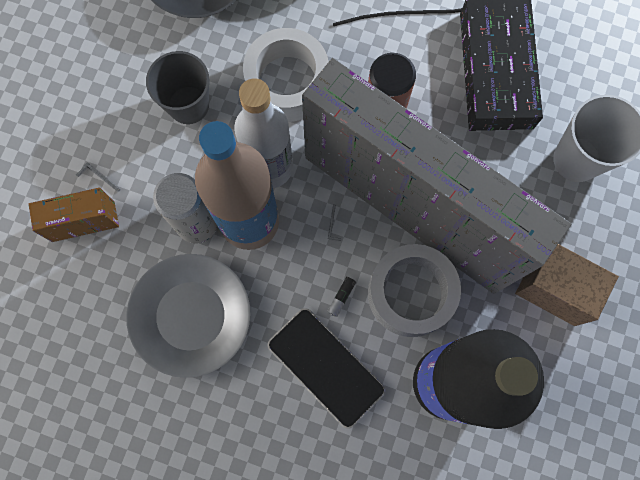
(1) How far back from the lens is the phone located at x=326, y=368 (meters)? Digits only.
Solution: 0.865
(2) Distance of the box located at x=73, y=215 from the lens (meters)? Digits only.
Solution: 0.846
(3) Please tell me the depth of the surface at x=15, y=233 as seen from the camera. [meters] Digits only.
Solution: 0.908
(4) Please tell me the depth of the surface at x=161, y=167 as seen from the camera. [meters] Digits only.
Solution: 0.927
